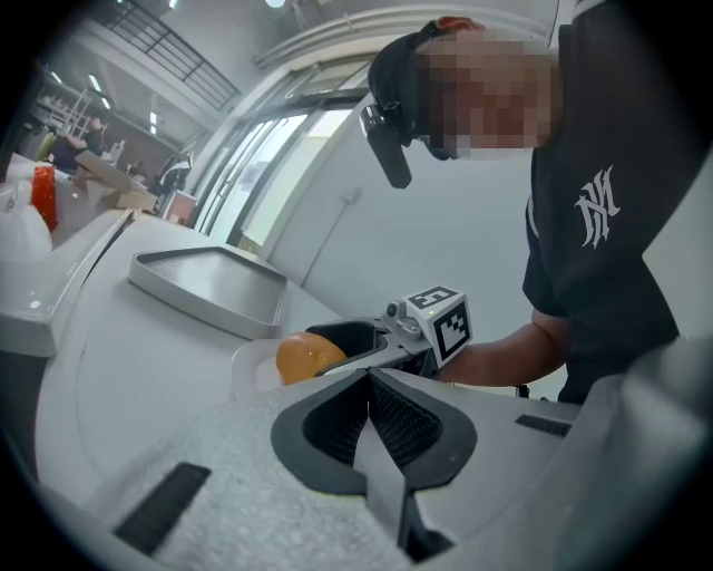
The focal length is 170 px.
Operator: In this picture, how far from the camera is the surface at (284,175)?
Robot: roughly 1.35 metres
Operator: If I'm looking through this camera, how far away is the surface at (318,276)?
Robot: roughly 0.77 metres
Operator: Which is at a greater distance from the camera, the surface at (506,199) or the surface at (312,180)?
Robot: the surface at (312,180)
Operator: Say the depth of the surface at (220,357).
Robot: roughly 0.15 metres
